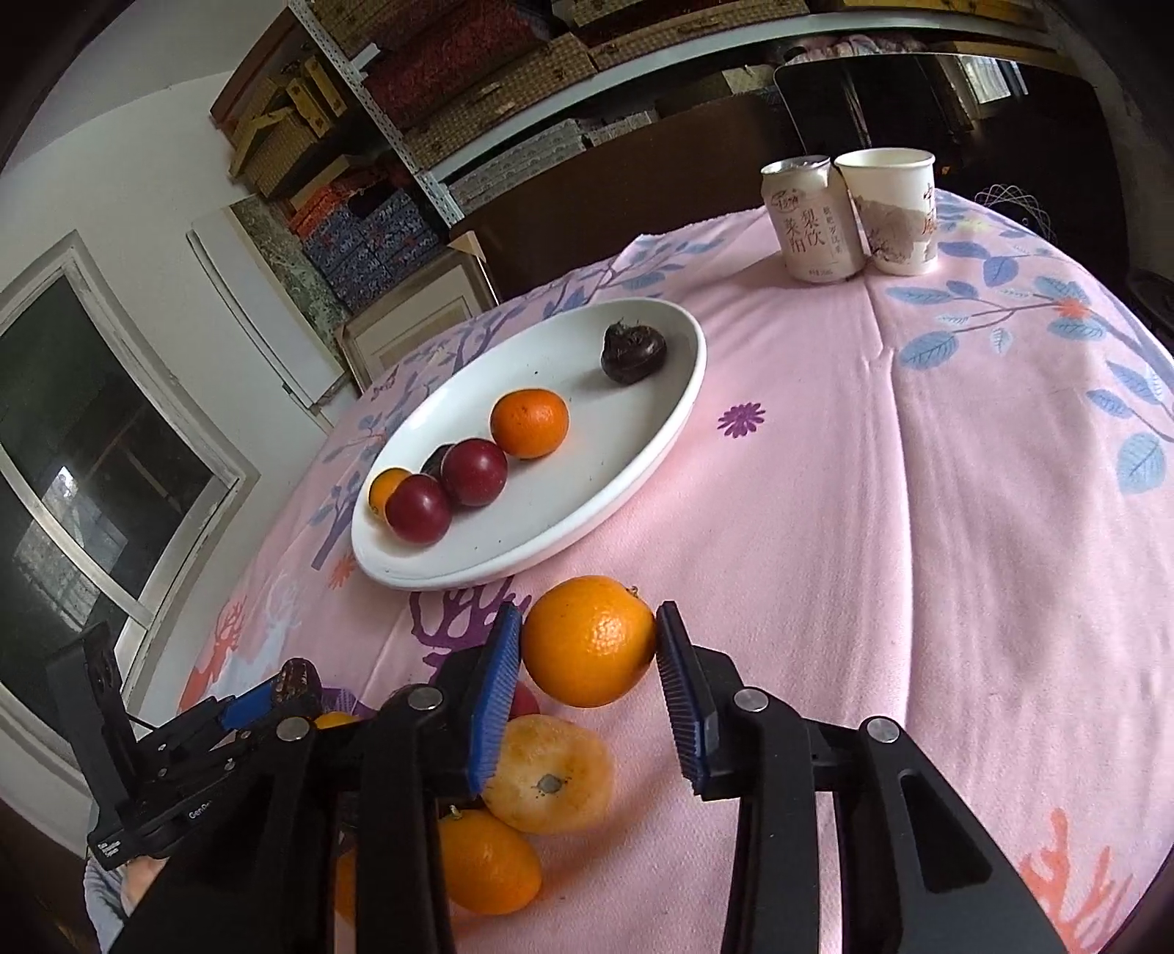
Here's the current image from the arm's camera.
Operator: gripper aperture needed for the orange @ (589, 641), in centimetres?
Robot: 3.5
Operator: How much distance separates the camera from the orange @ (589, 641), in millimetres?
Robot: 105
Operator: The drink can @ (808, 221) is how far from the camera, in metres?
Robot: 0.238
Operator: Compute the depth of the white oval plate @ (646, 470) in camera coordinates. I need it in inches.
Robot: 7.4
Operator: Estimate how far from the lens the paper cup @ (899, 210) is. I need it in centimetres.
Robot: 19.2
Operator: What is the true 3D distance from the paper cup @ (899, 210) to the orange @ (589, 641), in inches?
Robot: 12.1
